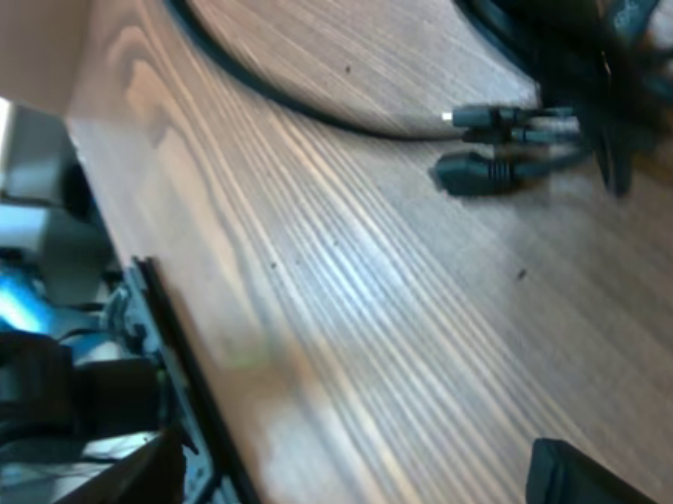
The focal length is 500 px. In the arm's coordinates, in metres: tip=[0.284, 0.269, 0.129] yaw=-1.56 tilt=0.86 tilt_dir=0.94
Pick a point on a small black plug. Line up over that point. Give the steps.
Small black plug: at (470, 176)
Going straight down, the gripper lands at: (608, 380)
Gap right in the image ≈ -0.055 m
Gap up in the image ≈ 0.088 m
Image right, in the arm's axes = (cos(yaw), sin(yaw)) = (cos(-1.56), sin(-1.56)) = (0.011, -1.000)
Image up, in the arm's axes = (-sin(yaw), cos(yaw)) = (1.000, 0.011)
Move = gap right × image right + gap up × image up = -0.055 × (0.011, -1.000) + 0.088 × (1.000, 0.011) = (0.087, 0.056) m
Target = tip + move = (0.284, 0.269) + (0.087, 0.056) = (0.371, 0.325) m
Distance to move = √(0.087² + 0.056²) = 0.103 m
Lined up before moving (within 0.02 m)? 0.103 ≥ 0.02, so no
